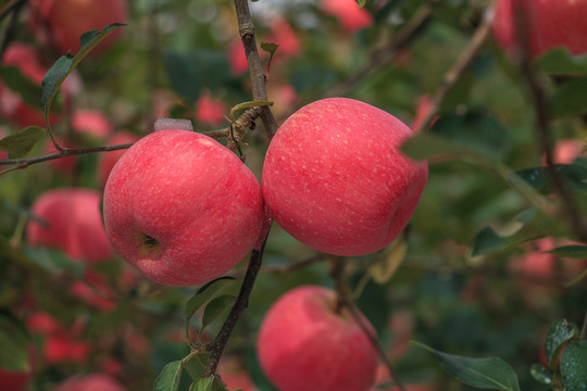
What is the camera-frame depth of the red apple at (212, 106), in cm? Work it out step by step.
Opposite edges: (207, 92), (207, 124)
Real span parallel to the image plane ≈ 2.8 cm
Span in the image = 124 − 92 = 32 px
Focal length ≈ 1690 px
Distance = focal length × real span / span in the image = 1690 × 2.8 / 32 = 147.9 cm
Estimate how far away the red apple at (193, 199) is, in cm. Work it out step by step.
Opposite edges: (103, 211), (265, 211)
Real span parallel to the image plane ≈ 7.3 cm
Span in the image = 265 − 103 = 162 px
Distance = focal length × real span / span in the image = 1690 × 7.3 / 162 = 76.2 cm
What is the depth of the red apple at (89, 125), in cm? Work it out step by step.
Opposite edges: (72, 116), (112, 129)
Real span parallel to the image plane ≈ 3.8 cm
Span in the image = √((112 − 72)² + (129 − 116)²) = 42 px
Distance = focal length × real span / span in the image = 1690 × 3.8 / 42 = 152.9 cm
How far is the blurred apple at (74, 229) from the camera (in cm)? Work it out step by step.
Opposite edges: (26, 229), (104, 229)
Real span parallel to the image plane ≈ 5.7 cm
Span in the image = 104 − 26 = 78 px
Distance = focal length × real span / span in the image = 1690 × 5.7 / 78 = 123.5 cm
